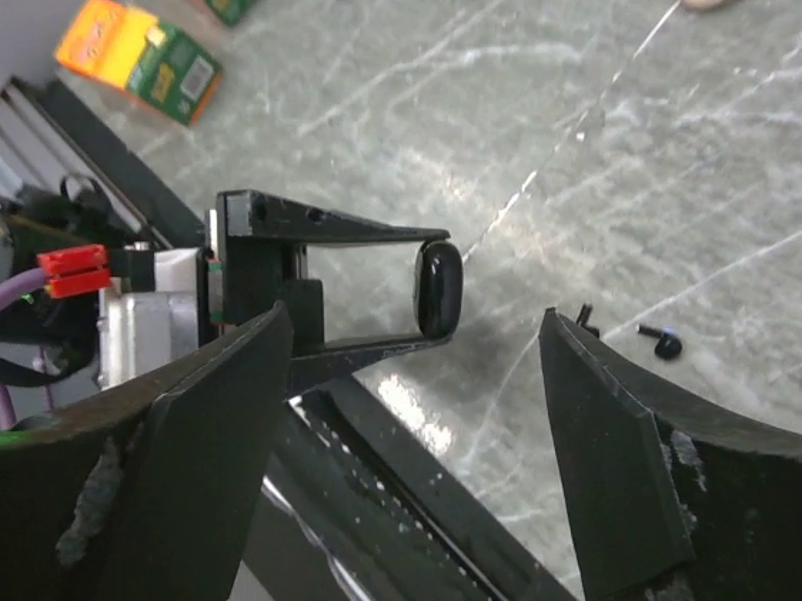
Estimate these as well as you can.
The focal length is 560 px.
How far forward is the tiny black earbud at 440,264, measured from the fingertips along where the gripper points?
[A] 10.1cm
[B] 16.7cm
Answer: A
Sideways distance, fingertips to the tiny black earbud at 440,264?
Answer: Right: 0.8cm.
